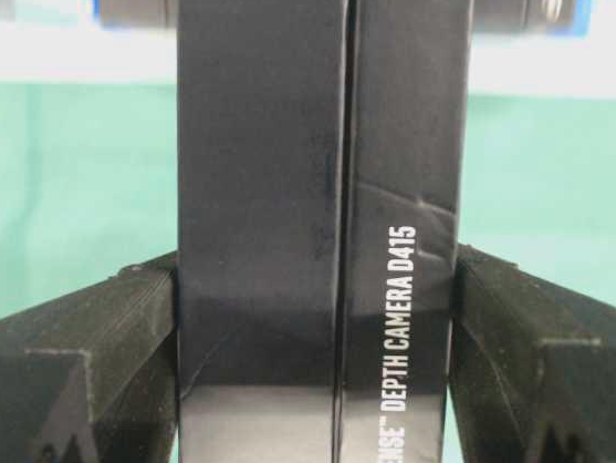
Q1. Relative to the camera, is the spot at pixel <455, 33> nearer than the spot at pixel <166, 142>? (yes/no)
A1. Yes.

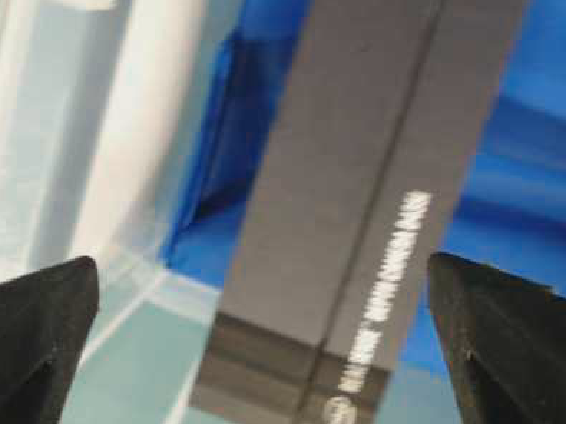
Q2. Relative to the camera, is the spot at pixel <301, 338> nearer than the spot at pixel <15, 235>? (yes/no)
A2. No.

